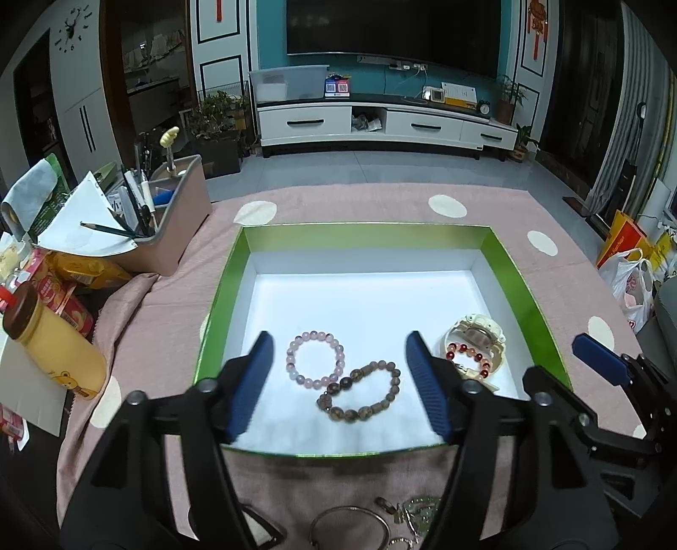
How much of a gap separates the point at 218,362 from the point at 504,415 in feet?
0.61

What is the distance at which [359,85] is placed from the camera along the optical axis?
1.58m

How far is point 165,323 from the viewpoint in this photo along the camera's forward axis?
247 millimetres

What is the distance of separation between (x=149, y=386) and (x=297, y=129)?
1.66m

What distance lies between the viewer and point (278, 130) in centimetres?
148.1

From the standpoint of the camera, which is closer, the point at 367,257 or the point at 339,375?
the point at 339,375

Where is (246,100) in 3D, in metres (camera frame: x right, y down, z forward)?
(-0.638, -1.156, 1.440)

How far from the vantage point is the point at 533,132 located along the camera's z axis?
1.80 m

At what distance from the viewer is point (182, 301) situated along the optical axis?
270mm

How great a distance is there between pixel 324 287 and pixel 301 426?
5.97 inches

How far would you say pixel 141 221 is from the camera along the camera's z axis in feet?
0.89

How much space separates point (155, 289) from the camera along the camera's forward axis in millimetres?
281

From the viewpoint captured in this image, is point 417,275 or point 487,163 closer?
point 417,275

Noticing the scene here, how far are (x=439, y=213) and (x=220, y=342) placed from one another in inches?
14.58

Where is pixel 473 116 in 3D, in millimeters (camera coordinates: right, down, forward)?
(994, -1117, 1488)

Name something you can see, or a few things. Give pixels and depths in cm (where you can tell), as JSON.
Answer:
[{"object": "yellow bottle", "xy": [55, 347]}, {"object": "brown bead bracelet", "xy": [359, 397]}, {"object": "green box", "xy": [224, 292], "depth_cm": 20.2}, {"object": "silver bangle", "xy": [348, 528]}, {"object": "pink bead bracelet", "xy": [315, 356]}, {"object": "cream watch", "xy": [478, 332], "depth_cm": 21.2}]

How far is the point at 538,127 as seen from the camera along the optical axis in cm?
176.3

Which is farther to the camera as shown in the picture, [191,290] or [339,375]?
[191,290]
